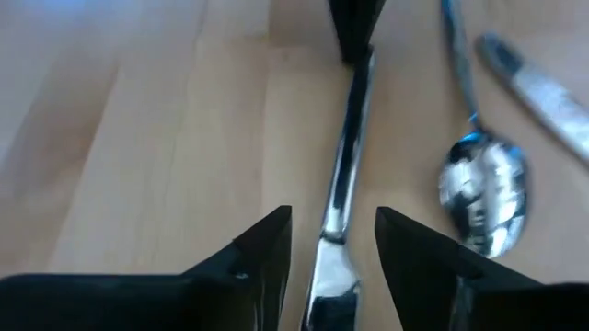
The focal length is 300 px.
1. Tell me the distance between the slim shiny metal utensil at x=342, y=184 and the point at x=294, y=74. Report lengths in centimeters. Just the number.
8
2. Camera distance of the point at x=477, y=259 (centimeters)? Just the number.
6
3. Estimate the distance from the camera to the slim shiny metal utensil at x=342, y=184. Report lengths in centimeters. Just the number.
14
